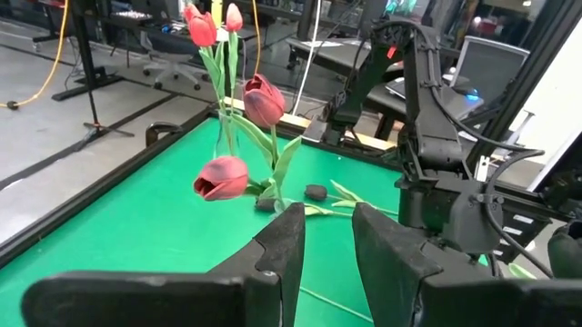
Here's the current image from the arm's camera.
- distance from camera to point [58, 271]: 397 millimeters.
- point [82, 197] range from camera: 499 millimeters.
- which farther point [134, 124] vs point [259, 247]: Point [134, 124].
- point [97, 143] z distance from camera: 2044 millimeters.
